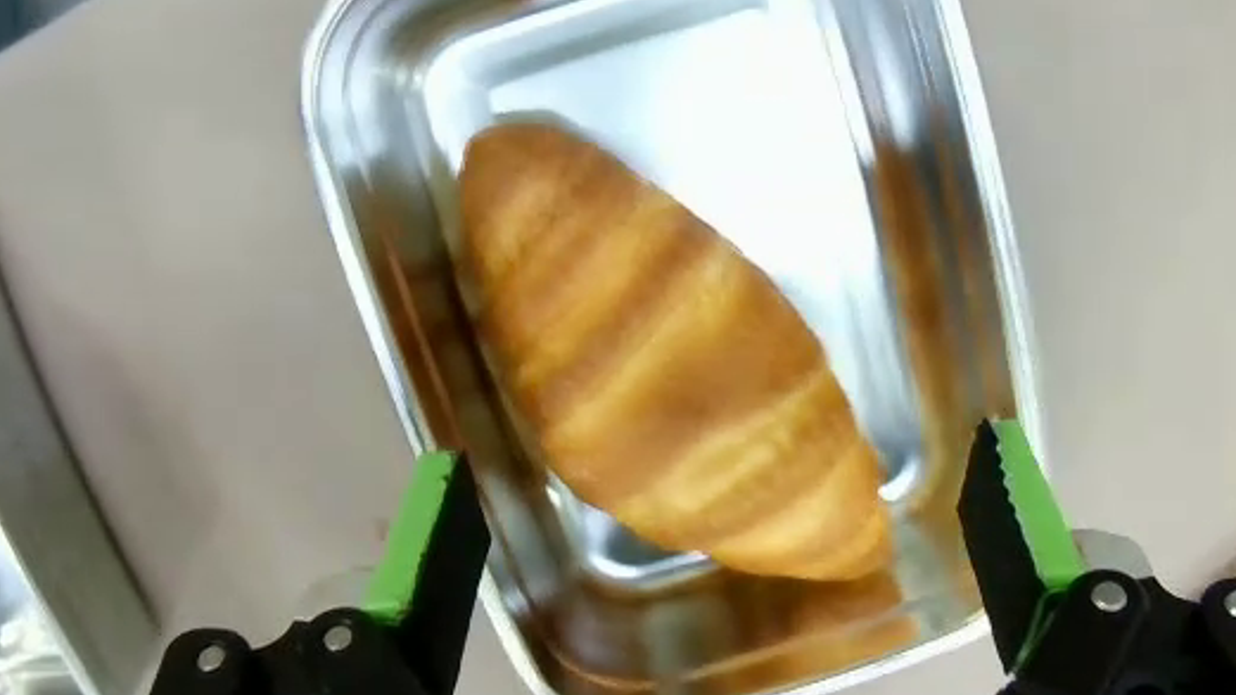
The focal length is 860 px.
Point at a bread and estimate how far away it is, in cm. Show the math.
Pixel: (679, 394)
Opposite edges: (556, 473), (759, 270)
Size in pixels = √((759 − 556)² + (473 − 270)²) = 287 px
Physical size ≈ 6.4 cm
Distance = focal length × physical size ÷ size in pixels = 860 × 6.4 ÷ 287 = 19.2 cm
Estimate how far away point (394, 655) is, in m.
0.091
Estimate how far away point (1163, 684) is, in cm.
7.7
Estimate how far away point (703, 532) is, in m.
0.183
